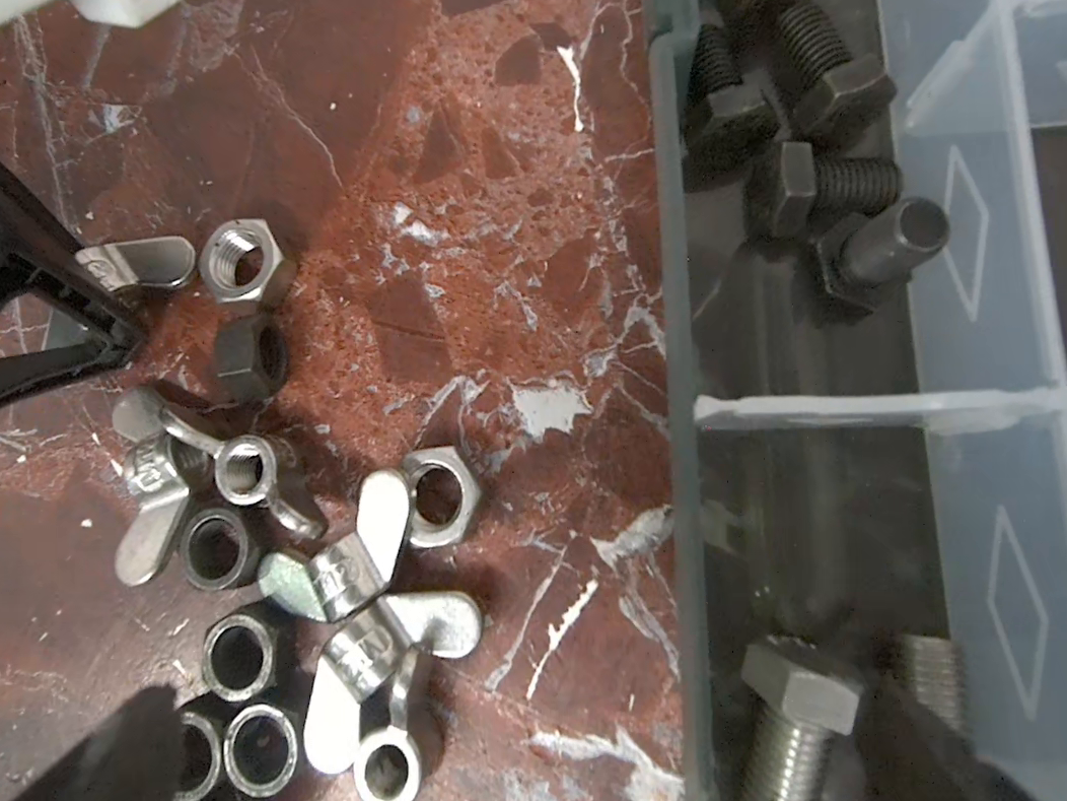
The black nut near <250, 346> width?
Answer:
0.021 m
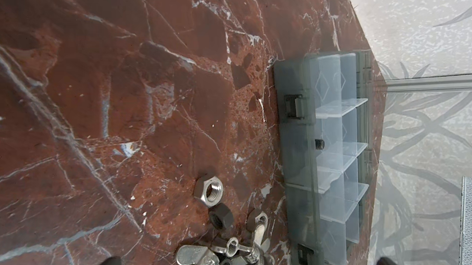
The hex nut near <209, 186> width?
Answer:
0.028 m
